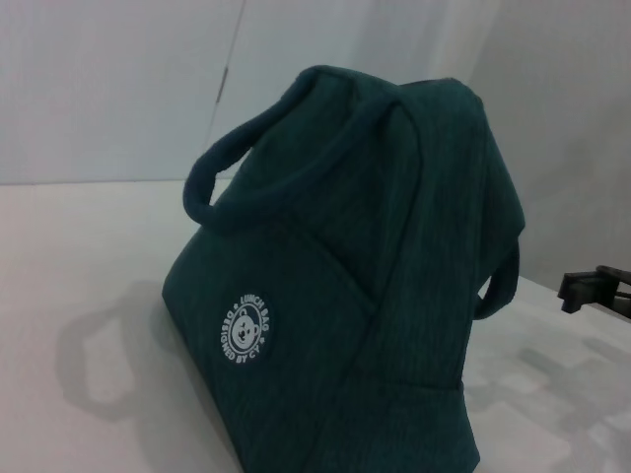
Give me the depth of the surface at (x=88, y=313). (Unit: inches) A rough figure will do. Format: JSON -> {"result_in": 15}
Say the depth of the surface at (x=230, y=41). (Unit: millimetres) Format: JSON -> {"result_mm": 687}
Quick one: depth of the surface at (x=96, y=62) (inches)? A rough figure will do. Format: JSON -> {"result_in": 22}
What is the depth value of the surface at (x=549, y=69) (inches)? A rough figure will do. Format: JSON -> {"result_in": 55}
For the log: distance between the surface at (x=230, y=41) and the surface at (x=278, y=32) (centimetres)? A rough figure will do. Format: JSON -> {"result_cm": 9}
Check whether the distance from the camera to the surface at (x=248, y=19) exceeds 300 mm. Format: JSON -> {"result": true}
